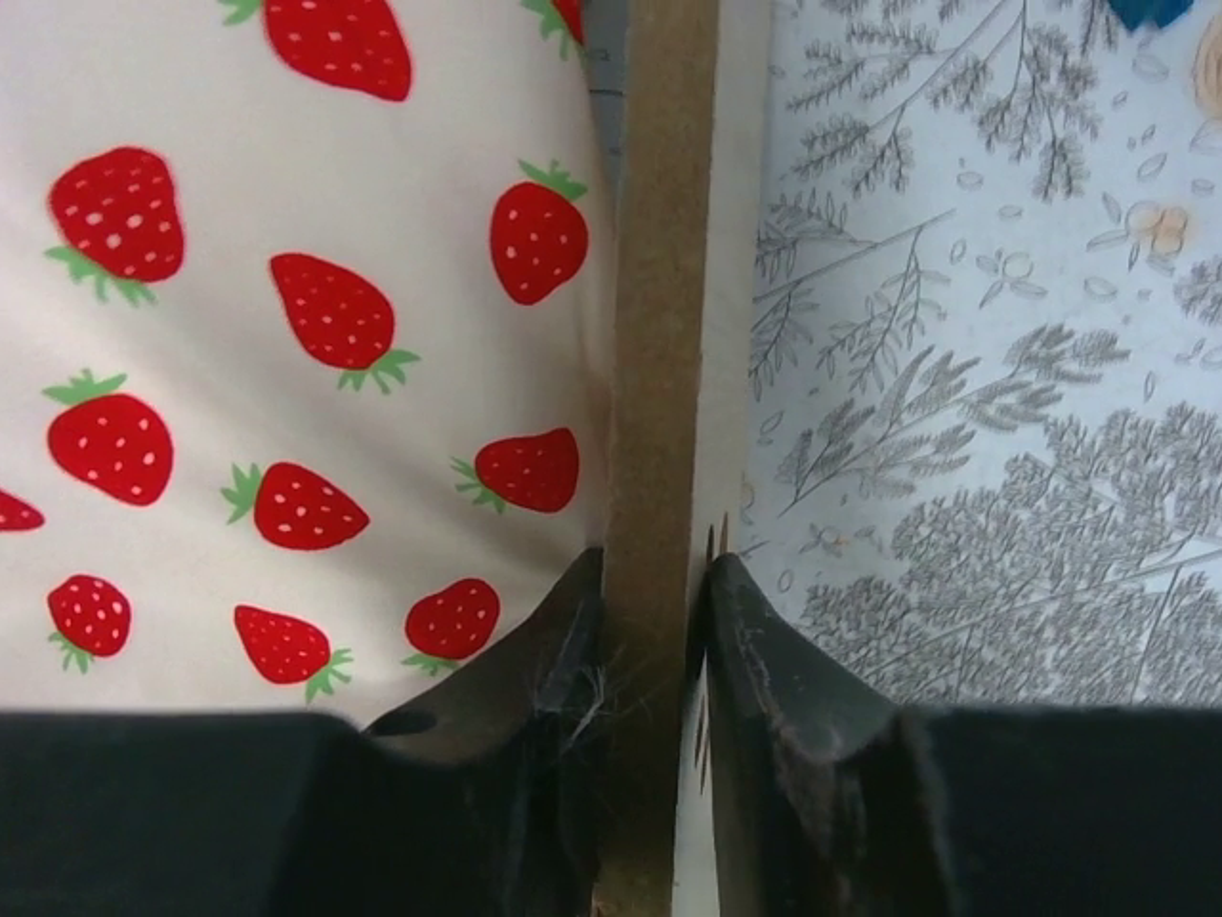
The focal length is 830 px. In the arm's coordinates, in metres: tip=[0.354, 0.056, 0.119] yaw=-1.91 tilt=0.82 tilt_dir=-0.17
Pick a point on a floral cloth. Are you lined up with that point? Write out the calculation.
Floral cloth: at (228, 234)
Spot straight below the gripper: (656, 569)
Gap right in the picture ~ -0.101 m
Gap up in the picture ~ 0.068 m
Picture right, in the arm's axes = (cos(yaw), sin(yaw)) = (cos(-1.91), sin(-1.91)) = (-0.333, -0.943)
Picture up, in the arm's axes = (-sin(yaw), cos(yaw)) = (0.943, -0.333)
Move = gap right * picture right + gap up * picture up = -0.101 * (-0.333, -0.943) + 0.068 * (0.943, -0.333) = (0.098, 0.073) m
Goal = tip + move = (0.354, 0.056) + (0.098, 0.073) = (0.452, 0.129) m
Distance to move = sqrt(0.098**2 + 0.073**2) = 0.122 m
Lined up (within 0.02 m)? 0.122 >= 0.02, so no
